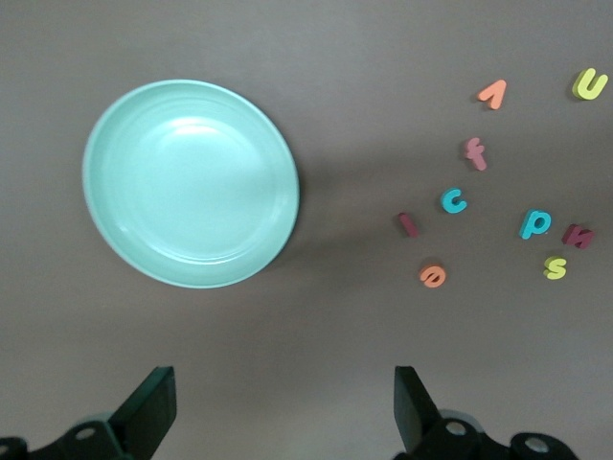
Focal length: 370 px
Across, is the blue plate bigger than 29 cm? No.
